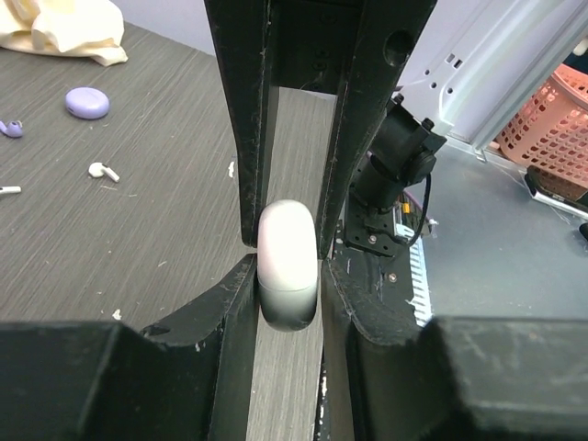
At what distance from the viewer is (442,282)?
1.530 ft

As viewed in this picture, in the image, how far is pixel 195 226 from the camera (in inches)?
15.70

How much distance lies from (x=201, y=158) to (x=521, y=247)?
0.515 meters

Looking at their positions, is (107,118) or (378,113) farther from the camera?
(107,118)

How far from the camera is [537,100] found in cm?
71.2

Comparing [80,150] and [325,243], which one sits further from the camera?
[80,150]

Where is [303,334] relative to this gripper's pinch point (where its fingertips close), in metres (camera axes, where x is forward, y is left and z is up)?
(0.207, -0.012, -0.095)

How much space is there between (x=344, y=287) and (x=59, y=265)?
315mm

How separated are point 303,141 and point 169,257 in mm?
302

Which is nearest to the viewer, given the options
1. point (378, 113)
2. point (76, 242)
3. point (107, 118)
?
point (378, 113)

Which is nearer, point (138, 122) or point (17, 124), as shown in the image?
point (17, 124)

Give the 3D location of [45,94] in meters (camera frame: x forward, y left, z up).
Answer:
(0.455, 0.318, 0.163)

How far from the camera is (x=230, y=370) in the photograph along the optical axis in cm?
7.6

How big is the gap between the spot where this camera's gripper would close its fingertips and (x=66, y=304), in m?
0.252

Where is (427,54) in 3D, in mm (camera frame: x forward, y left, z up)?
(656, -245, 307)

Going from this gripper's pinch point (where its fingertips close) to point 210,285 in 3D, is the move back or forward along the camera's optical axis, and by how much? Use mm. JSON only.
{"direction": "forward", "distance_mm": 210}

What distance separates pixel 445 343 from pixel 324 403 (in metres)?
0.323

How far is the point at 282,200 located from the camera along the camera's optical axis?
0.130 meters

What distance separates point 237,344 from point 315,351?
0.931 feet

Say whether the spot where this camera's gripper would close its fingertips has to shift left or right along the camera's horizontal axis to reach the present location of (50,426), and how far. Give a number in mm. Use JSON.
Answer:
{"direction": "left", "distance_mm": 17}

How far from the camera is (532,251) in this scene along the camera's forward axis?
58.1 centimetres

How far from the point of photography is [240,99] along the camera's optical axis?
0.379 ft

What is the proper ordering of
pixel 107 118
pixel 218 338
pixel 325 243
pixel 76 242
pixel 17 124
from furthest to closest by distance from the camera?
1. pixel 107 118
2. pixel 17 124
3. pixel 76 242
4. pixel 325 243
5. pixel 218 338

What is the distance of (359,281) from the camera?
0.425m

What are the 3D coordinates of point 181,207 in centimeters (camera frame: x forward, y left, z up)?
(41.0, 12.8, 1.7)

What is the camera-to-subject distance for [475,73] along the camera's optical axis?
14.23 inches

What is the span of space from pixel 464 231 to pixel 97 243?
0.501m
